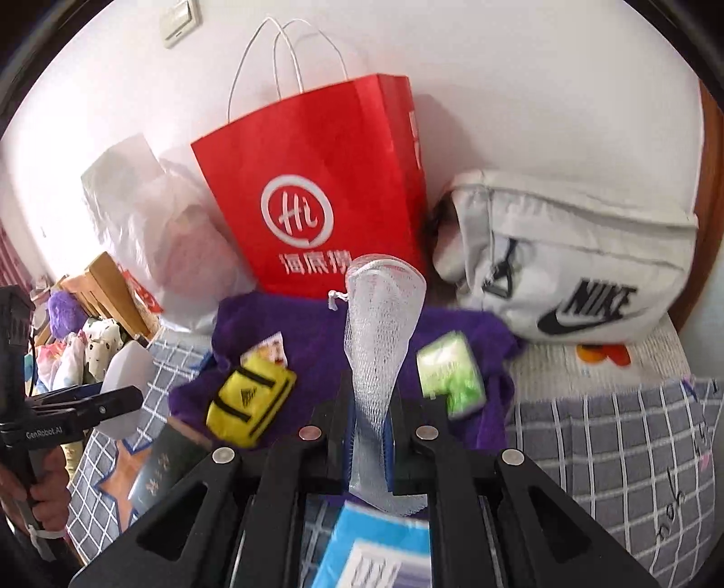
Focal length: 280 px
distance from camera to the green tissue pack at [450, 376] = 0.236 m.
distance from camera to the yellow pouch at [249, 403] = 0.265 m.
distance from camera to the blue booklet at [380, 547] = 0.127 m.
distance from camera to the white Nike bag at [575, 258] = 0.204 m.
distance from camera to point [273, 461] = 0.061 m.
